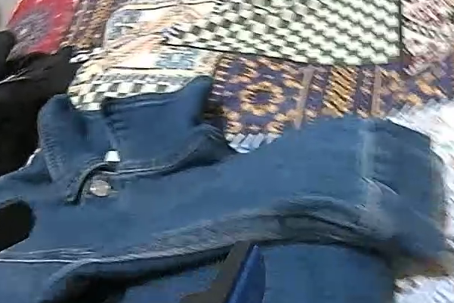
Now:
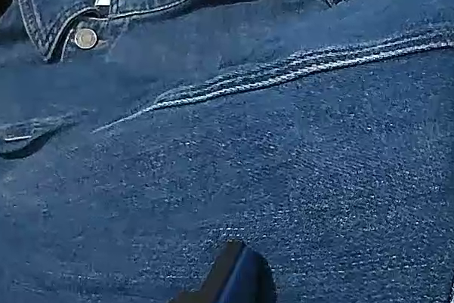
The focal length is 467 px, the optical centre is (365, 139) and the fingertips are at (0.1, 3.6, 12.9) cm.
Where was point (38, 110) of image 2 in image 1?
[65, 243]
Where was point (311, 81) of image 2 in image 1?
[271, 231]
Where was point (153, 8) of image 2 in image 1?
[151, 168]
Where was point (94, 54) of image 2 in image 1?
[108, 201]
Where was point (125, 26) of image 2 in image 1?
[131, 180]
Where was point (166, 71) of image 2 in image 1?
[164, 218]
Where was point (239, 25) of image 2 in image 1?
[217, 181]
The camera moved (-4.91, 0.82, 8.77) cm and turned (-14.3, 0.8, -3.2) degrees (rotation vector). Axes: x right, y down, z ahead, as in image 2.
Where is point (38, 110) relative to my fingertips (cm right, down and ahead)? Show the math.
Same point in image 1: (65, 243)
Lens distortion: too large to triangulate
Depth by eye ≈ 24.4 cm
Right of the camera ≈ -20.9 cm
Down from the camera ≈ -1.9 cm
From the fingertips = (right, down, depth) - fingertips = (-20.9, -1.9, 24.4) - (0.1, 3.6, 12.9) = (-21.0, -5.5, 11.5) cm
Between the fingers? no
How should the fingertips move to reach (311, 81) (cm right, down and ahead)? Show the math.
Same point in image 1: (271, 231)
Lens distortion: too large to triangulate
Depth by eye ≈ 15.8 cm
Right of the camera = (x - centre x) × depth / focal length = (311 - 365) × 15.8 / 467 = -1.8 cm
Down from the camera = (y - centre y) × depth / focal length = (81 - 139) × 15.8 / 467 = -2.0 cm
From the fingertips = (right, down, depth) - fingertips = (-1.8, -2.0, 15.8) - (0.1, 3.6, 12.9) = (-1.9, -5.6, 2.9) cm
Between the fingers? no
